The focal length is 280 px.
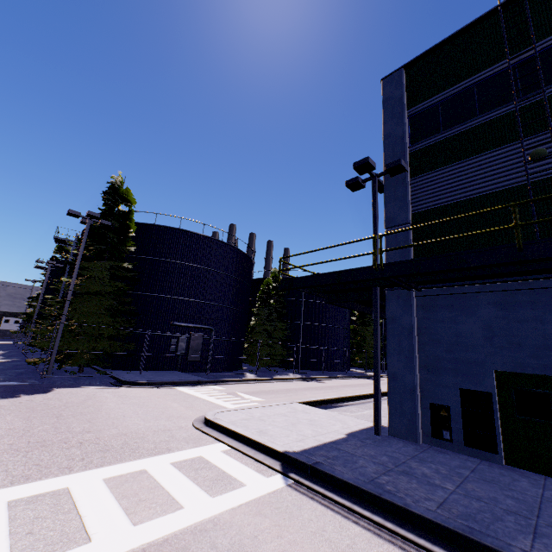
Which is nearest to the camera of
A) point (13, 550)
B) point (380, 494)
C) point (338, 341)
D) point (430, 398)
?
point (13, 550)

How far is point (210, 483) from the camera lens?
571 centimetres

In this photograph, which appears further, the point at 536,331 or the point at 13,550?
the point at 536,331

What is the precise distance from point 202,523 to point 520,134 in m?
12.7

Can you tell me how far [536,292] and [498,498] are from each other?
5235 millimetres

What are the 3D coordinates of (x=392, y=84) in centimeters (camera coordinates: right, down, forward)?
(523, -854, 1234)

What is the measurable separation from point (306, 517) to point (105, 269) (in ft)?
64.9

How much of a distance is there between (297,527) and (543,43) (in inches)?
582

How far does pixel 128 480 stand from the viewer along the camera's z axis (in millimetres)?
5559

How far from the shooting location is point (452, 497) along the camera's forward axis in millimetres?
5398

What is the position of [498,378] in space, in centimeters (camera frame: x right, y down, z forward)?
(634, 292, 788)

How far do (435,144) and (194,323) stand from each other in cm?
2092

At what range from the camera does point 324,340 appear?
37.6 metres

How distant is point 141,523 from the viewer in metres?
4.32

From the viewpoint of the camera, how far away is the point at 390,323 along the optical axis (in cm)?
1001

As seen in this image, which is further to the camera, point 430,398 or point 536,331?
point 430,398

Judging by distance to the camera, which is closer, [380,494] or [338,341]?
[380,494]

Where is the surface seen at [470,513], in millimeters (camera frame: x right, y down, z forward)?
(3430, 4190, 4867)

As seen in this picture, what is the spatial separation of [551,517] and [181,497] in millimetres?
6724

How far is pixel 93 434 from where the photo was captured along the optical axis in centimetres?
792

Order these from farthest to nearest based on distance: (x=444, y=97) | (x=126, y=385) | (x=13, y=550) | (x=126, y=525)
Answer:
(x=126, y=385)
(x=444, y=97)
(x=126, y=525)
(x=13, y=550)

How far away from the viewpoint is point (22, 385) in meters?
13.5

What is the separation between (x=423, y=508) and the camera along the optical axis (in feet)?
16.0
